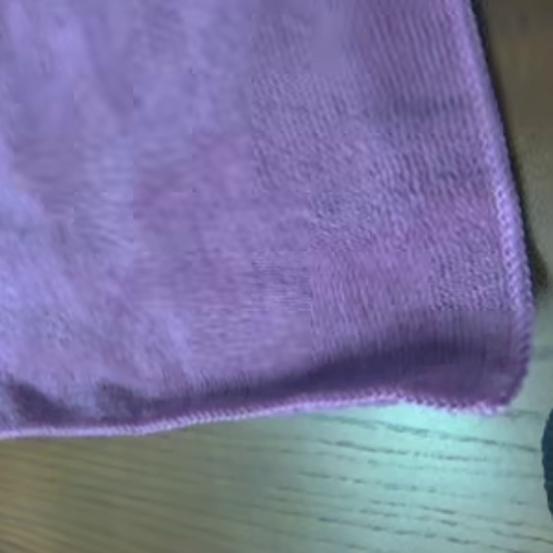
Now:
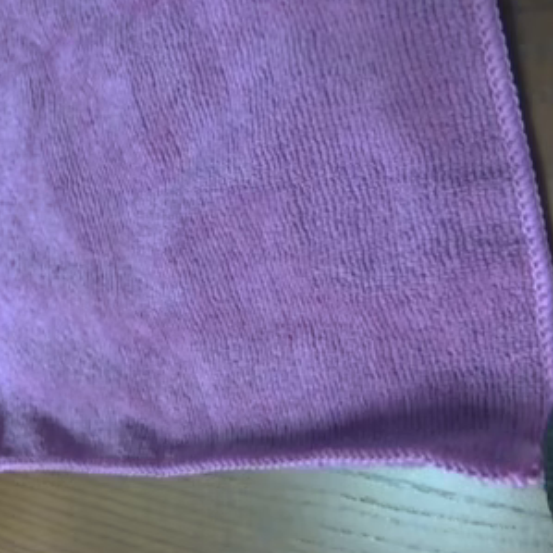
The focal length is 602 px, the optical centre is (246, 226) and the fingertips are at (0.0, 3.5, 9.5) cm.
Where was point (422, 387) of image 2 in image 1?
[393, 326]
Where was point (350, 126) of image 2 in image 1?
[309, 64]
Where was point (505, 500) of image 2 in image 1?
[477, 433]
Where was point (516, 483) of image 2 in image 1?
[485, 411]
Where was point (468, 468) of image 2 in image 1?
[438, 401]
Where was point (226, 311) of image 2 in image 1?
[195, 263]
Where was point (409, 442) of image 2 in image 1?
[381, 381]
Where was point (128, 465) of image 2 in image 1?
[106, 425]
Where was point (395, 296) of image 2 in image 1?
[361, 236]
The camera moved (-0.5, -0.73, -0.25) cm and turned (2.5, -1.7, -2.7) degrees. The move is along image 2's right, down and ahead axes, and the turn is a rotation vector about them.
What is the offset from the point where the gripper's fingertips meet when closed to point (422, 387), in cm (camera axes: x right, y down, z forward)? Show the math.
In image 1: (393, 326)
Lens distortion: small
Corrected for the turn = (393, 326) rotated by (-2.5, 1.7, 2.7) degrees = (408, 361)
Shift in y = 361 - 387 = -26 px
Pixels from centre = 361 - 226 = 135 px
Depth = (focal length * move down - pixels from centre * move ahead) / shift = (602 * (-0.73) - 135 * (-0.25)) / (-26) = (-439.46 - (-33.75)) / (-26) = -405.71 / (-26) = 15.6 cm
Right of the camera = (x - centre x) * depth / focal length = (422 - 246) * 15.6 / 602 = 4.6 cm
Down from the camera = (y - centre y) * depth / focal length = (387 - 226) * 15.6 / 602 = 4.2 cm
Offset = (right, down, depth) - fingertips = (4.6, 4.2, 15.6) - (0.0, 3.5, 9.5) = (4.6, 0.7, 6.1) cm
If I closed now, would that point be between the fingertips? no
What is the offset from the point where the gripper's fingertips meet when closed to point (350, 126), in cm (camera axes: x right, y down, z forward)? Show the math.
In image 1: (309, 64)
Lens distortion: small
Corrected for the turn = (309, 64) rotated by (-2.5, 1.7, 2.7) degrees = (333, 95)
Shift in y = 95 - 126 = -31 px
Pixels from centre = 95 - 226 = -131 px
Depth = (focal length * move down - pixels from centre * move ahead) / shift = (602 * (-0.73) - (-131) * (-0.25)) / (-31) = (-439.46 - 32.75) / (-31) = -472.21 / (-31) = 15.2 cm
Right of the camera = (x - centre x) * depth / focal length = (350 - 246) * 15.2 / 602 = 2.6 cm
Down from the camera = (y - centre y) * depth / focal length = (126 - 226) * 15.2 / 602 = -2.5 cm
Offset = (right, down, depth) - fingertips = (2.6, -2.5, 15.2) - (0.0, 3.5, 9.5) = (2.6, -6.0, 5.7) cm
If I closed now, would that point be between the fingertips? no
